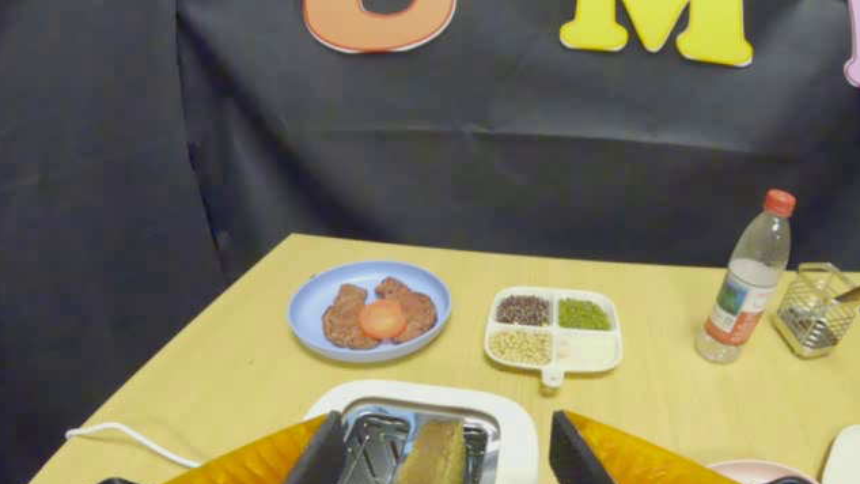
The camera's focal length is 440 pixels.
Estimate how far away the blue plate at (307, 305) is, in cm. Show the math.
Real span ≈ 20.3 cm
Edges: (285, 311), (449, 311)
Span in pixels = 449 − 285 = 164 px
Depth = focal length × real span ÷ span in pixels = 440 × 20.3 ÷ 164 = 54.5 cm
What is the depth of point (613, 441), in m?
0.12
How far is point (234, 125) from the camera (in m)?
0.73
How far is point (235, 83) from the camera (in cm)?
68.9
